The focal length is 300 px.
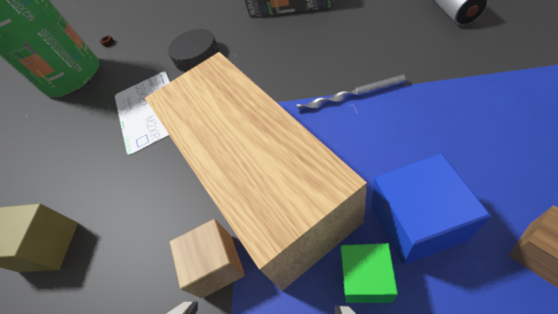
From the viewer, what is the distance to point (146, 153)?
0.248 metres

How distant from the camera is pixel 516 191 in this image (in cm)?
17.3

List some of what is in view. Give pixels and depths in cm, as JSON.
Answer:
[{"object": "block", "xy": [368, 273], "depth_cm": 14.4}, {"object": "cube", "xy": [540, 247], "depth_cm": 13.5}, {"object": "card", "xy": [140, 114], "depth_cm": 27.5}]

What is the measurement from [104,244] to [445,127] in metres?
0.245

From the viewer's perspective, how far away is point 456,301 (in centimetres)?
15.0

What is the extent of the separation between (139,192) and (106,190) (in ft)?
0.095

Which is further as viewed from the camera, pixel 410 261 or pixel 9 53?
pixel 9 53

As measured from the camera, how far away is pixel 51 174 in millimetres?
257

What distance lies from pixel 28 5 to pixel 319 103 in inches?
10.11

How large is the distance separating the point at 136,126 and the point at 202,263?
162 millimetres

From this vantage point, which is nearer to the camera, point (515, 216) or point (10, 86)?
point (515, 216)

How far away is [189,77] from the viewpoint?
211 millimetres

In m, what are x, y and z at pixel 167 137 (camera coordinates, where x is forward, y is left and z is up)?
(0.254, 0.093, 0.016)

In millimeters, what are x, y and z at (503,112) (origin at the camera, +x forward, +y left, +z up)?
(203, -149, 29)

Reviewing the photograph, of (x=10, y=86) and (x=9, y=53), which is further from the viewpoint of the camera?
(x=10, y=86)

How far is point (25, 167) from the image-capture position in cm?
26.9

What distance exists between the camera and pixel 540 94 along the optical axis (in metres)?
0.205

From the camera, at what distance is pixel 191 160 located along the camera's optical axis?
0.556 feet
